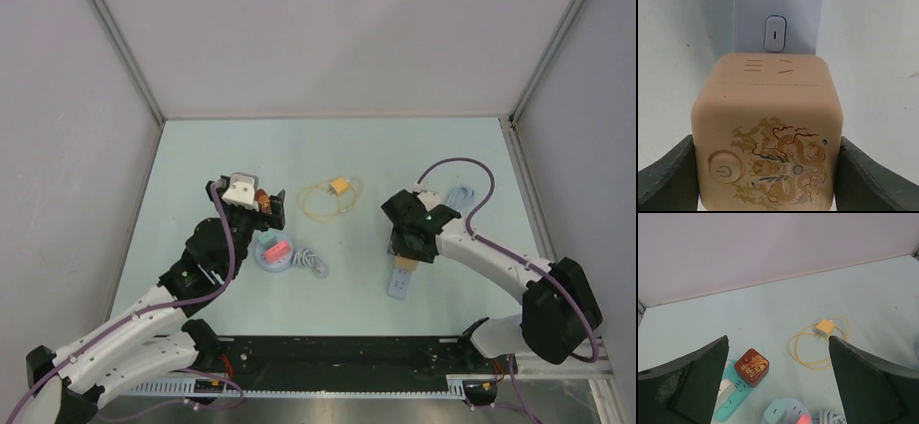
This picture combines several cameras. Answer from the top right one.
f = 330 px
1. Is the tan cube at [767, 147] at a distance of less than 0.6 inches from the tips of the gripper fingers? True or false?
false
